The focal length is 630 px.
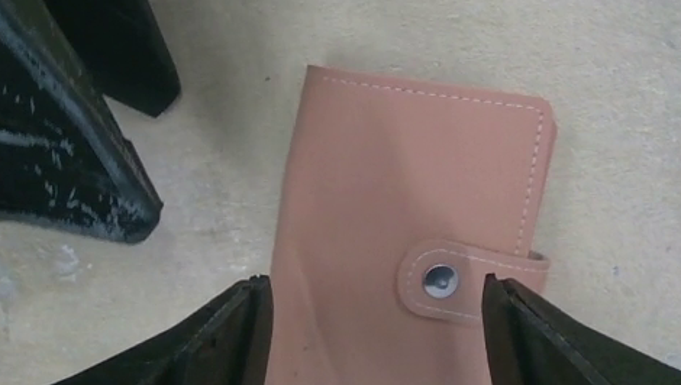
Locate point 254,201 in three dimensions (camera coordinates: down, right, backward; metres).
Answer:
(0.003, -0.027, -0.204)

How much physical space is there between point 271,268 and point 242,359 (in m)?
0.07

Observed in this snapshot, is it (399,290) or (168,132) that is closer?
(399,290)

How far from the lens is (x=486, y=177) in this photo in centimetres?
17.5

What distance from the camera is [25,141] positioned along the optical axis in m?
0.13

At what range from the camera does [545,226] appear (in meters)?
0.19

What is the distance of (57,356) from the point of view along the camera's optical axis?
22.2 centimetres

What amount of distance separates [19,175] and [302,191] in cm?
7.2

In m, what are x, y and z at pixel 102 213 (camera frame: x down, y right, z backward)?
(0.004, -0.053, -0.145)

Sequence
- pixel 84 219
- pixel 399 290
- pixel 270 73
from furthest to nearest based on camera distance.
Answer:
pixel 270 73 > pixel 399 290 > pixel 84 219

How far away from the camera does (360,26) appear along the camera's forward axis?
19.0cm

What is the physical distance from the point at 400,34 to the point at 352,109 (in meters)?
0.03

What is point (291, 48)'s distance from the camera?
19.3 cm

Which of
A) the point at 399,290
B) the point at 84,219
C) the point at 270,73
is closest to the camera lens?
the point at 84,219

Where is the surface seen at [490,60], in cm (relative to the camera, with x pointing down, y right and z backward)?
(-4.0, 4.6, -18.7)

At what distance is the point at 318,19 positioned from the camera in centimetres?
19.1

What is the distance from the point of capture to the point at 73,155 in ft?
0.43

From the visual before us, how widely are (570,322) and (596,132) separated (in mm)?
99

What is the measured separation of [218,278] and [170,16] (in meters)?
0.09

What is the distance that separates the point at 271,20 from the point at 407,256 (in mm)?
83

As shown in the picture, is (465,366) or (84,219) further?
(465,366)

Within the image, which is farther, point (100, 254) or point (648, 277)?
point (100, 254)

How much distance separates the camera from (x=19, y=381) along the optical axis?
0.23m
